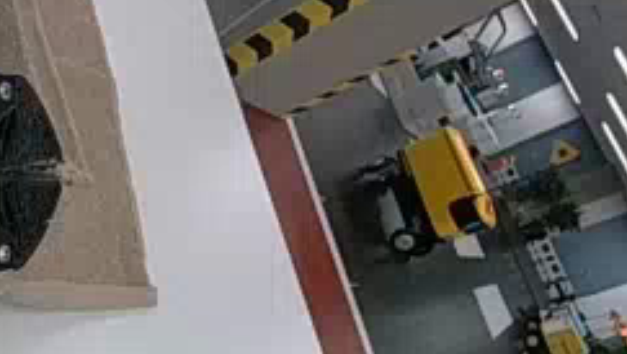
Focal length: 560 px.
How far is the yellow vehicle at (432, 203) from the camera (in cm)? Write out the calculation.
True size ≈ 71.9 cm
Opposite edges: (406, 147), (449, 238)
Apparent size = sqrt((449 - 406)^2 + (238 - 147)^2) = 101 px
Depth = focal length * true size / apparent size = 560 * 71.9 / 101 = 398.7 cm
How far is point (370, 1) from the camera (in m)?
2.336
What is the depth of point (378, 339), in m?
3.153
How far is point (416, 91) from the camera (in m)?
6.875
